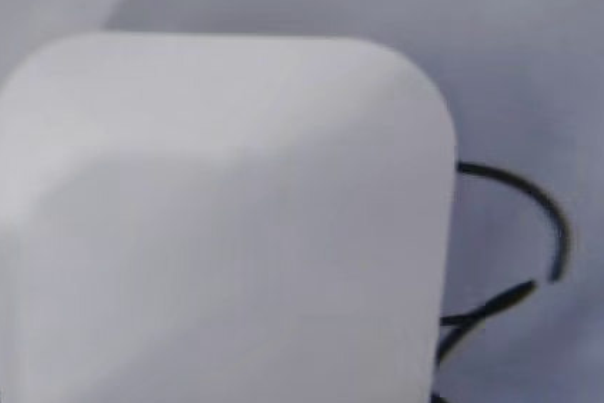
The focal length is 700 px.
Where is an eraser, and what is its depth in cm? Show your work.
Location: (219, 320)
Edge pixels: (4, 340), (436, 340)
Apparent span = 436 - 4 = 432 px
Physical span ≈ 5.8 cm
Distance from the camera = focal length · physical span / apparent span = 700 · 5.8 / 432 = 9.4 cm
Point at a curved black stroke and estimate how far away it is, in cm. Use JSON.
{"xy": [563, 233], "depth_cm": 14.6}
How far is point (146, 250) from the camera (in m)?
0.091
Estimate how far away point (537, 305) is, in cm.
15.1
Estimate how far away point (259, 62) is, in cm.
8.6
